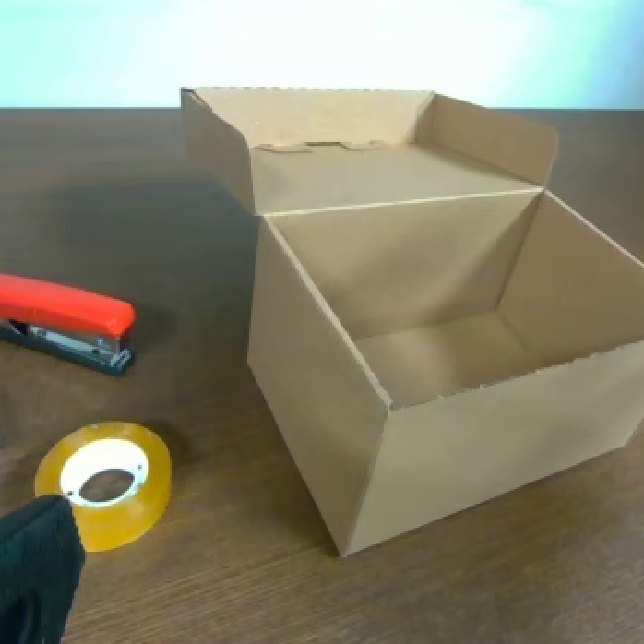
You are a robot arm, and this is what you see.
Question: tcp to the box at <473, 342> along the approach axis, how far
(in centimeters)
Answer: Roughly 28.7 cm.

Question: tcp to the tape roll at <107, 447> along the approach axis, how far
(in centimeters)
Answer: Roughly 14.7 cm.

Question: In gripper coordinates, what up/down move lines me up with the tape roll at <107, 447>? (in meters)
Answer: Down 0.103 m.

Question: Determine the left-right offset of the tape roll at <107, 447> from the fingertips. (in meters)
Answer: Left 0.123 m.

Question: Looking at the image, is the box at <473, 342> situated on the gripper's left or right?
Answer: Right.

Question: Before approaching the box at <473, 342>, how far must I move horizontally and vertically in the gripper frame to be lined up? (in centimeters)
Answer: Right 6.5 cm and down 12.5 cm.

